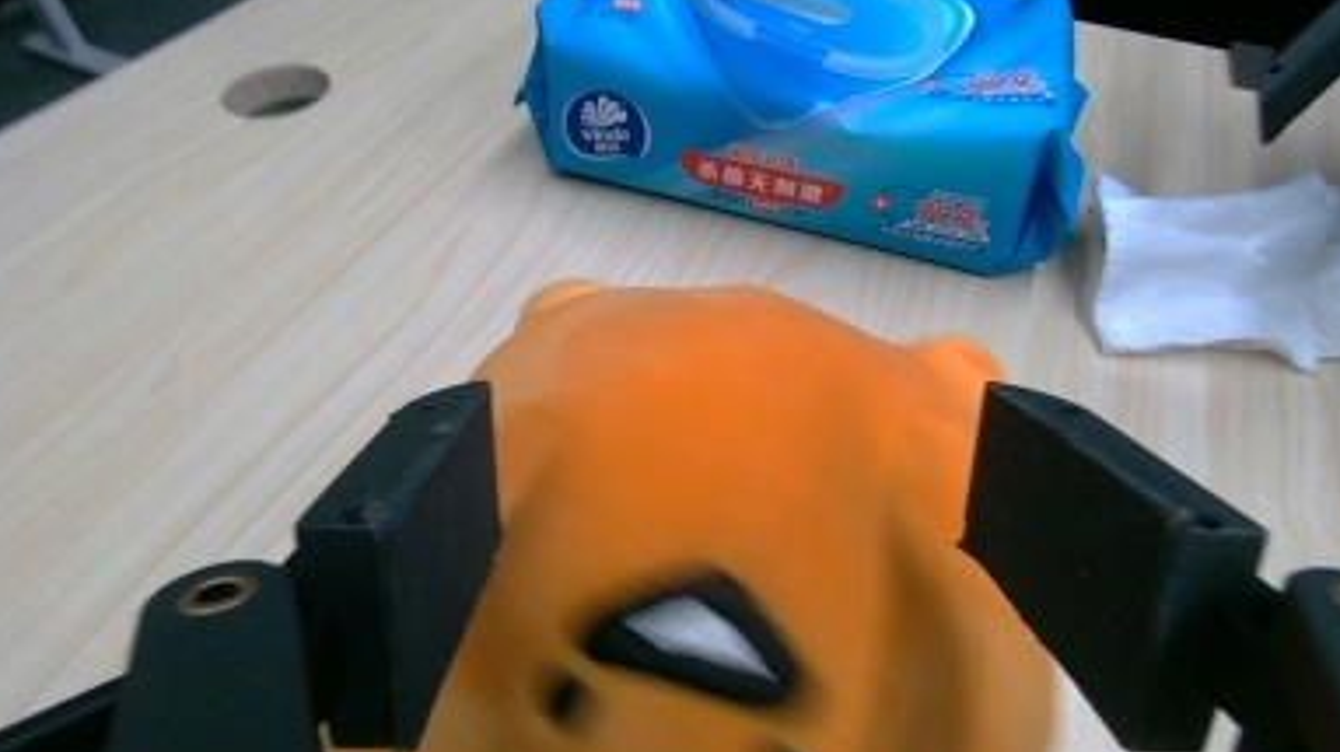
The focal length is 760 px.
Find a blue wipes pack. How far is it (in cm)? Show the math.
Location: (841, 99)
Edges: (530, 66), (1068, 137)
Span in the image = √((1068 - 530)² + (137 - 66)²) = 543 px
Actual span ≈ 19.0 cm
Distance = focal length · actual span / span in the image = 760 · 19.0 / 543 = 26.6 cm
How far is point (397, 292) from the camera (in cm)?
27.5
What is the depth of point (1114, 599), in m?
0.08
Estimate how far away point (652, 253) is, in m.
0.29
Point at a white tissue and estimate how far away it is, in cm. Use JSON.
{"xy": [1236, 267], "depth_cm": 26.5}
